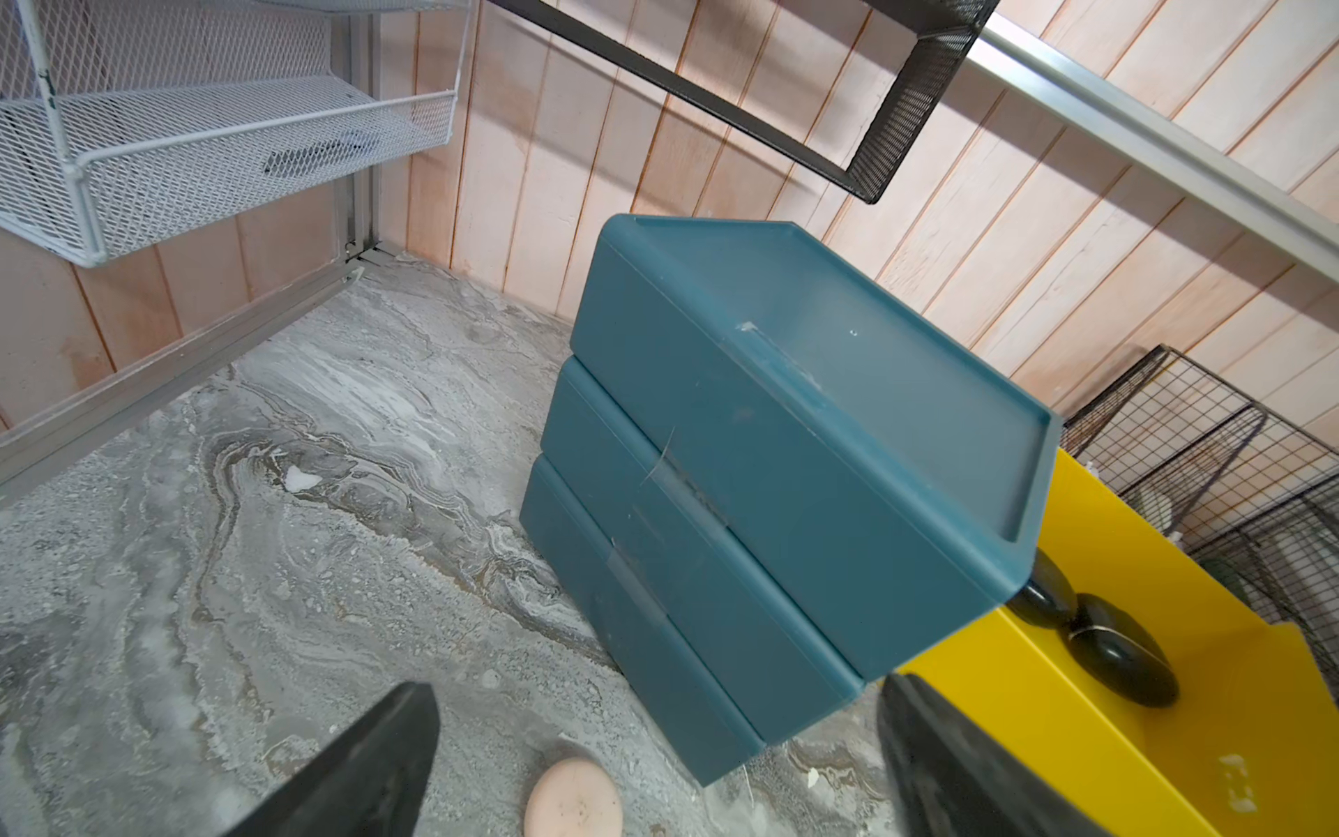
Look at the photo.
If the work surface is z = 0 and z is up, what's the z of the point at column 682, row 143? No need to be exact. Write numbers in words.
twenty-one centimetres
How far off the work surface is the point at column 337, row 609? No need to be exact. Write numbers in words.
zero centimetres
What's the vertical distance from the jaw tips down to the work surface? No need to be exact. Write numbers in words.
twenty centimetres
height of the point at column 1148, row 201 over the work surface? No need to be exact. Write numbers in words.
thirty-three centimetres
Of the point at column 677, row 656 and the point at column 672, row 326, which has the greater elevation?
the point at column 672, row 326
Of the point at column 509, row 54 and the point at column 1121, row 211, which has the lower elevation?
the point at column 509, row 54
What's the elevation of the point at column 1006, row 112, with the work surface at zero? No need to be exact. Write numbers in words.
thirty-four centimetres
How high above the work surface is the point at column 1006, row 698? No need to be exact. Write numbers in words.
nineteen centimetres
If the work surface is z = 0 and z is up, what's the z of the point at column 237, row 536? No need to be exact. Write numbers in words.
zero centimetres
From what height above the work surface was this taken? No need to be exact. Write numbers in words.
thirty centimetres
